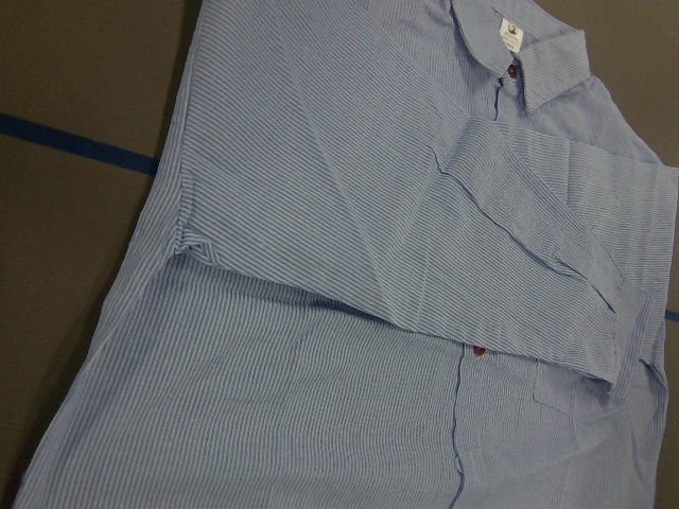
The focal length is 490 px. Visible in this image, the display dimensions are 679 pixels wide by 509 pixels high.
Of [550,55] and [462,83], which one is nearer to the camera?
[462,83]

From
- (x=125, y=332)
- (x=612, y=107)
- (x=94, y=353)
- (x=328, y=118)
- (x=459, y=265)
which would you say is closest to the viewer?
(x=94, y=353)

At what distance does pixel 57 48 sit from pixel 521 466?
422mm

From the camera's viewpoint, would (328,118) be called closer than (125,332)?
No

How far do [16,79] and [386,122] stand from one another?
8.72 inches

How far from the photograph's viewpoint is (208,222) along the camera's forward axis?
270 millimetres

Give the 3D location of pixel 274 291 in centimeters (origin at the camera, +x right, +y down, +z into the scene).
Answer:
(-4.0, 2.1, 30.1)

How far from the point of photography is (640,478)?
0.480 metres

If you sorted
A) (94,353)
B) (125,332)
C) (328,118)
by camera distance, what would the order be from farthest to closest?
1. (328,118)
2. (125,332)
3. (94,353)

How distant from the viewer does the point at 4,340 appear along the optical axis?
0.230 metres

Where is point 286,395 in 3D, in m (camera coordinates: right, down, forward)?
(-0.032, 0.083, 0.296)

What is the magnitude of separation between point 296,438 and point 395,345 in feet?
0.299

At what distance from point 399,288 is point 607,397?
10.47 inches

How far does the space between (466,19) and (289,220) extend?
23.4 centimetres

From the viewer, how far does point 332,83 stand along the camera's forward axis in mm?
330

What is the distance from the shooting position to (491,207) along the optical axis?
0.398 meters

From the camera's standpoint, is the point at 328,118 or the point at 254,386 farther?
the point at 328,118

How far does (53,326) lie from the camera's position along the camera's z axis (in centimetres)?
24.1

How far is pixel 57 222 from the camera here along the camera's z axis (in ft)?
0.802

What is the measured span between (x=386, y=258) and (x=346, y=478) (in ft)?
0.471

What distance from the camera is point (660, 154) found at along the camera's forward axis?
0.551 metres

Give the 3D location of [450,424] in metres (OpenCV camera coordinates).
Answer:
(0.080, 0.122, 0.360)

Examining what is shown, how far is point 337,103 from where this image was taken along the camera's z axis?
0.331 meters
